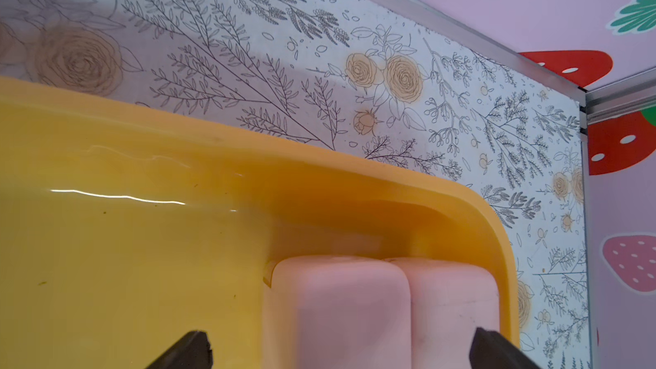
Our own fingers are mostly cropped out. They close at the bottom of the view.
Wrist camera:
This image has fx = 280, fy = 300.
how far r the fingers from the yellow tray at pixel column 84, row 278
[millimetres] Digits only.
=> 135
